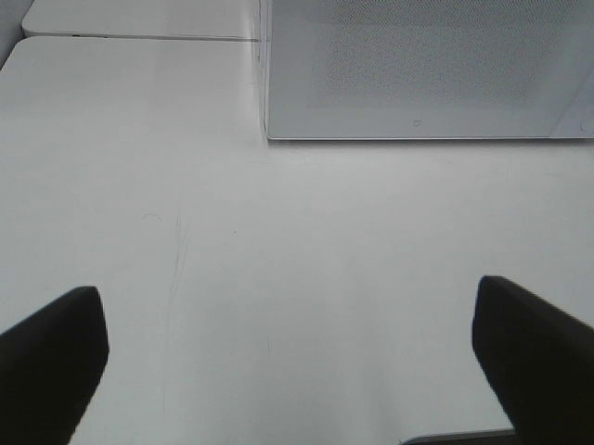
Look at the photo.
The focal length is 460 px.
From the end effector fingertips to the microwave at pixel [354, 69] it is 393 millimeters.
